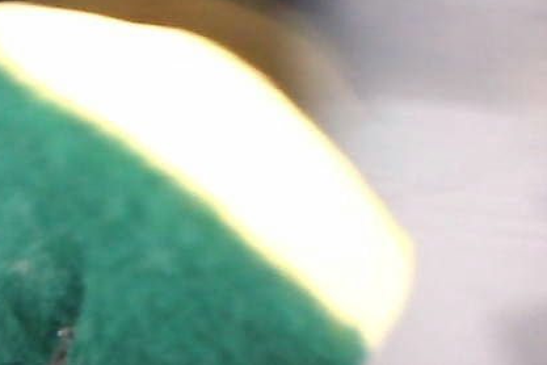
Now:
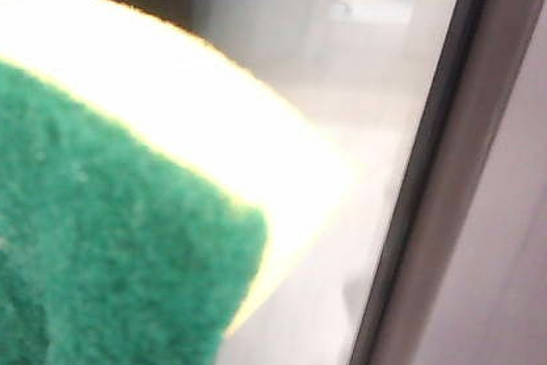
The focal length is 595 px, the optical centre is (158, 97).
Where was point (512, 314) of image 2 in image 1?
out of view
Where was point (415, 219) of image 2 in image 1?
out of view
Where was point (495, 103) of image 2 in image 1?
out of view
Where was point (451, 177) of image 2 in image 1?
out of view
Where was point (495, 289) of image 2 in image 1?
out of view
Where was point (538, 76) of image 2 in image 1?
out of view
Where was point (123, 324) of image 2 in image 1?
moved
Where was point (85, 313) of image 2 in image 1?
moved
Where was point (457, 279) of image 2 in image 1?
out of view
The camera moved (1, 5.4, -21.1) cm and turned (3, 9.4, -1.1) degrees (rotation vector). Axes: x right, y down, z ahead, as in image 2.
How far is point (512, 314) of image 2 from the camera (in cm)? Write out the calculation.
Same point in image 1: out of view, so can't triangulate
Depth by eye: about 31.9 cm
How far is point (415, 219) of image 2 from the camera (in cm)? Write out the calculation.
Same point in image 1: out of view, so can't triangulate
Depth by eye: about 35.0 cm
